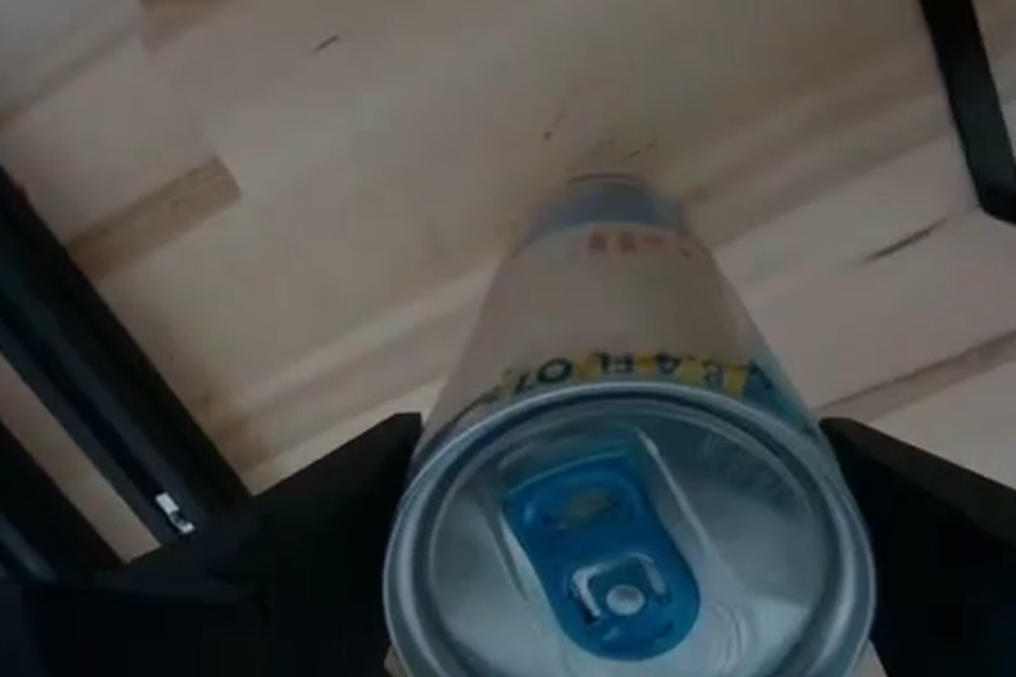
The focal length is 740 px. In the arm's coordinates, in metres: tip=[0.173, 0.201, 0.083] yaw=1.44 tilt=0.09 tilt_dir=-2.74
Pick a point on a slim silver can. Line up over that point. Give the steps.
Slim silver can: pixel (621, 562)
Spot straight below the gripper: (638, 458)
Error right in the image ≈ -0.003 m
Error up in the image ≈ 0.004 m
Image right, in the arm's axes = (cos(yaw), sin(yaw)) = (cos(1.44), sin(1.44)) = (0.130, 0.991)
Image up, in the arm's axes = (-sin(yaw), cos(yaw)) = (-0.991, 0.130)
Move = error right * image right + error up * image up = -0.003 * (0.130, 0.991) + 0.004 * (-0.991, 0.130) = (-0.004, -0.002) m
Target = tip + move = (0.173, 0.201) + (-0.004, -0.002) = (0.169, 0.199) m
Distance to move = sqrt((-0.004)^2 + (-0.002)^2) = 0.004 m
Lined up before the move (within 0.02 m)? 0.004 < 0.02, so yes
